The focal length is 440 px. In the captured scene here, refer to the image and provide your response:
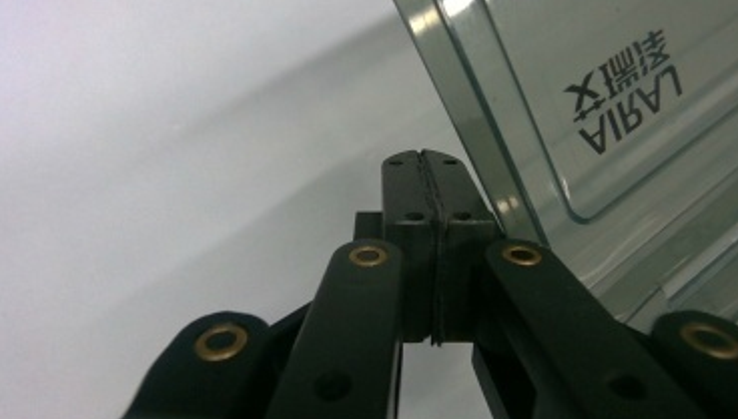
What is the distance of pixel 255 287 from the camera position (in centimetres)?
11.6

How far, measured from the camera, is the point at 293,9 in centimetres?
13.6

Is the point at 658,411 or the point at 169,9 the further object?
the point at 169,9

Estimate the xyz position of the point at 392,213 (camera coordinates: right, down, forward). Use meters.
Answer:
(0.005, 0.001, 0.085)

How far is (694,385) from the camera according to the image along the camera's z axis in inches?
2.10

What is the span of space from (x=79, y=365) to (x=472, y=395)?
0.324 feet

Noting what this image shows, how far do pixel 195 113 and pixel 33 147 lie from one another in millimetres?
43

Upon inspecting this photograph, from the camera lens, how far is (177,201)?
12.0 cm

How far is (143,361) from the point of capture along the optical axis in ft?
0.363

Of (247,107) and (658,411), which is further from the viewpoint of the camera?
(247,107)

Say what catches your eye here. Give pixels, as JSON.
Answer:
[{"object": "lid", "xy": [614, 95]}]

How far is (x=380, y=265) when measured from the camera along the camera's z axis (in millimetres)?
74

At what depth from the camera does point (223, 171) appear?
0.403 ft

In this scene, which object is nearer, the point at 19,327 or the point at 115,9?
the point at 19,327

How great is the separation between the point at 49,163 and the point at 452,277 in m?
0.111

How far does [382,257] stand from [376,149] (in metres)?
0.058

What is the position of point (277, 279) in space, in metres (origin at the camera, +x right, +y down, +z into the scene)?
(-0.024, 0.019, 0.117)

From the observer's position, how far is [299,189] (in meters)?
0.123
